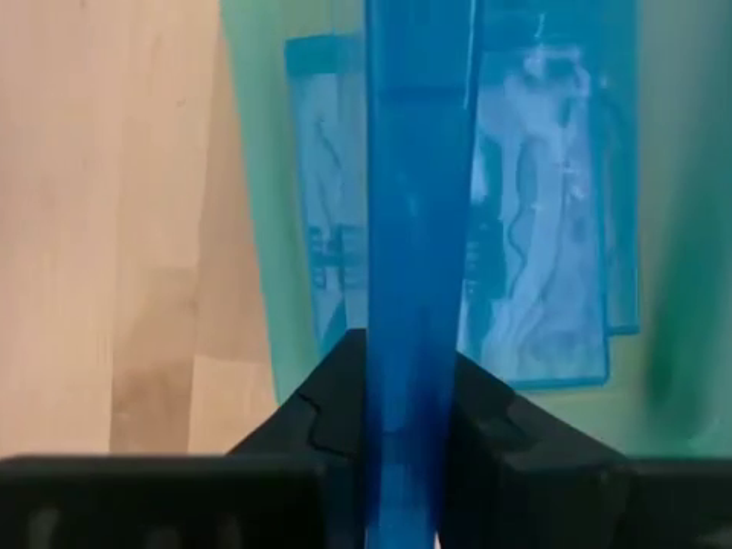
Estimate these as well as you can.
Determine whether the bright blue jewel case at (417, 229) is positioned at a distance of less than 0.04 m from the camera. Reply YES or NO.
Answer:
NO
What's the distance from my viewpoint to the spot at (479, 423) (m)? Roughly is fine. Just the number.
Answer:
0.07
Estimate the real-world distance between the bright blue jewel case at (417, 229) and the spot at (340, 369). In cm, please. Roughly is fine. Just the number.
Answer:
3
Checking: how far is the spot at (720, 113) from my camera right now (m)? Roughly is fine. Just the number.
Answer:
0.22
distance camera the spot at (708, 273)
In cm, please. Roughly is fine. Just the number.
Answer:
23
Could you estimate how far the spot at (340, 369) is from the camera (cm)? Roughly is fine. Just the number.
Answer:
8
